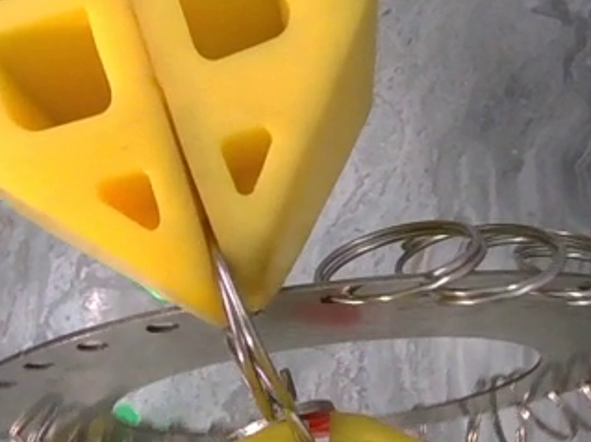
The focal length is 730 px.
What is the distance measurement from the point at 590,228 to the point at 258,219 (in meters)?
0.21

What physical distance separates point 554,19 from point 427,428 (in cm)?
18.1

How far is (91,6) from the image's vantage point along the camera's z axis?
69mm

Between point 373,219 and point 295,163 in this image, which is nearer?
point 295,163

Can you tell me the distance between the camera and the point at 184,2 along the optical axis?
0.241ft

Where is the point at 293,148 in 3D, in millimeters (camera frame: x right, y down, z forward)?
(0, -7, 72)

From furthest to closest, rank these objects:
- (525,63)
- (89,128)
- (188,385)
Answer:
1. (525,63)
2. (188,385)
3. (89,128)

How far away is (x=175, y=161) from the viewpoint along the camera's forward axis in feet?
0.24

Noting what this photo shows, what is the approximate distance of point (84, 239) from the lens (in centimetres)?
7.4

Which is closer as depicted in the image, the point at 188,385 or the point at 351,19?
the point at 351,19

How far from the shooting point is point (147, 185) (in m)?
0.07

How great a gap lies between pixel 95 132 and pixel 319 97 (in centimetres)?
2.2

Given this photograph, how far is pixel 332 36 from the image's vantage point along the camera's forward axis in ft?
0.23

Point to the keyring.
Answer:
(410, 333)

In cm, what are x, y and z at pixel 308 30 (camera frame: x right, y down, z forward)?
(0.1, -1.9, 7.1)

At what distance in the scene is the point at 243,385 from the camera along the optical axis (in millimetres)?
249

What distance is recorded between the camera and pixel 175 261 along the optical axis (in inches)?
2.84

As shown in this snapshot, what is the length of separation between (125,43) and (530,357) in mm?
203
